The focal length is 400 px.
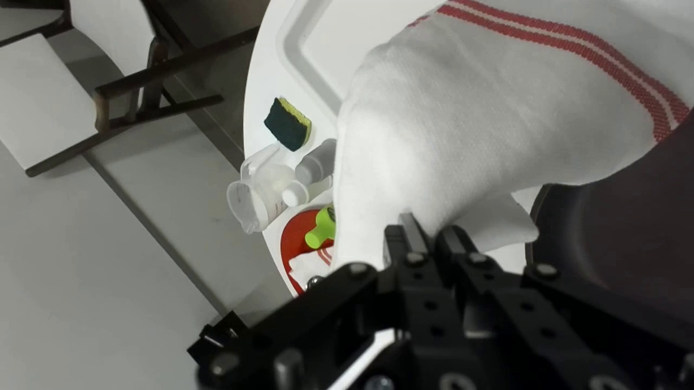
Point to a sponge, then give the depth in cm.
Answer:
[287,123], 55.4 cm

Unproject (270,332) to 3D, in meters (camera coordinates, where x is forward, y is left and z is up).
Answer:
(0.095, 0.019, -0.033)

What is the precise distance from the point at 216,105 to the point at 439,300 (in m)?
1.926

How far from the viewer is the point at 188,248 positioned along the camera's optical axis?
1.516 m

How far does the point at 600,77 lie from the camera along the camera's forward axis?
164 mm

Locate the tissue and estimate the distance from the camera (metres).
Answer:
(461, 108), 0.163 metres

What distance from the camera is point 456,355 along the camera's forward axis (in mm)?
80

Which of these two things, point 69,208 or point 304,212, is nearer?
point 304,212

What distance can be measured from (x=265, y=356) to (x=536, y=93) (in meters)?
0.143

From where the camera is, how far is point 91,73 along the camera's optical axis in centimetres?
166.1

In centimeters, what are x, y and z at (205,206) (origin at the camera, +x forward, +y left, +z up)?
(164.7, 59.2, -4.7)

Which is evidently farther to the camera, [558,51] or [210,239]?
[210,239]

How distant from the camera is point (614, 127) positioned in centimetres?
16.7

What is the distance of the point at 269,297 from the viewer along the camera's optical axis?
5.213 feet

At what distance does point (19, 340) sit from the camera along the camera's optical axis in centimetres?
111.1

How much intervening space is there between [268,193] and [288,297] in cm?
116.8

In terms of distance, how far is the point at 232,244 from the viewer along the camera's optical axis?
1.619m

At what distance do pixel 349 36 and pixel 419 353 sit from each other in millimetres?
427

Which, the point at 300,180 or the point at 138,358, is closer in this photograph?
the point at 300,180
